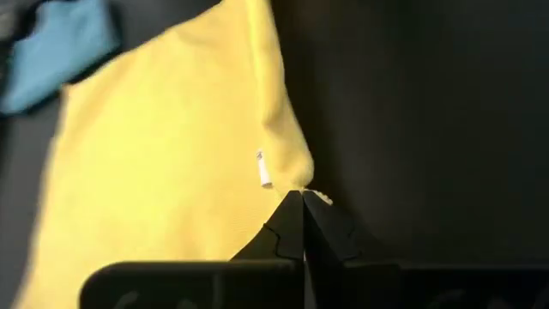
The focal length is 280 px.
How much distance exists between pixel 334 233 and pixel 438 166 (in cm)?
14.3

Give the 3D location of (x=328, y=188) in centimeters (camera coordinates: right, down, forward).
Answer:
(3.8, 2.3, 20.2)

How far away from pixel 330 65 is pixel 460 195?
13.9 centimetres

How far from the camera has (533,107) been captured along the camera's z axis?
0.171 m

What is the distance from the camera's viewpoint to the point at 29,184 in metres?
0.347

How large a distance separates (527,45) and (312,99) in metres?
0.149

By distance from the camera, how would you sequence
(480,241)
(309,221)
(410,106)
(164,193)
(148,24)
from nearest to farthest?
(309,221), (480,241), (410,106), (164,193), (148,24)

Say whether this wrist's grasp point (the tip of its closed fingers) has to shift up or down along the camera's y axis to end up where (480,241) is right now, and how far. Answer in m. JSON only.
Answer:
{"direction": "down", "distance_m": 0.030}

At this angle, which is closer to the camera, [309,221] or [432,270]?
[432,270]

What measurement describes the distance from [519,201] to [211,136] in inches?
8.64

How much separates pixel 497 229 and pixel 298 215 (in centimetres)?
14.4

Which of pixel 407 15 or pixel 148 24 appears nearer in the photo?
pixel 407 15

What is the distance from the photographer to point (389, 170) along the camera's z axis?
0.191 metres

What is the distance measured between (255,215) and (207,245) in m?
0.047

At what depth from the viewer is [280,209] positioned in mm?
87

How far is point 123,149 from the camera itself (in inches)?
10.93

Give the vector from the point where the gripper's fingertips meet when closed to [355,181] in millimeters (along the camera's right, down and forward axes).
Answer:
(46, -2, 87)

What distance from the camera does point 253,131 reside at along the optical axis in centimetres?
23.1

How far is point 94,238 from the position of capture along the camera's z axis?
0.262m

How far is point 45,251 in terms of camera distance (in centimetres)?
28.0

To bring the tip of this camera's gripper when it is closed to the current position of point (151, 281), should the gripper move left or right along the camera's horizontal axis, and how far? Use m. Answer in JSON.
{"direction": "left", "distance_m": 0.026}

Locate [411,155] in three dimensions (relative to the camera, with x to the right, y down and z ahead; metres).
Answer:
(0.092, -0.001, 0.188)

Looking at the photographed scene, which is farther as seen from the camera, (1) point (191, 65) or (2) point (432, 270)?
(1) point (191, 65)

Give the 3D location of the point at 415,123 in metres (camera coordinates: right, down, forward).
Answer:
(0.098, -0.024, 0.195)

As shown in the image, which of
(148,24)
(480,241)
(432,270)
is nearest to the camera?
(432,270)

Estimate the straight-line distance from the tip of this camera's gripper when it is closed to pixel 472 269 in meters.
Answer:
0.076

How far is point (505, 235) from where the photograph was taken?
0.155 metres
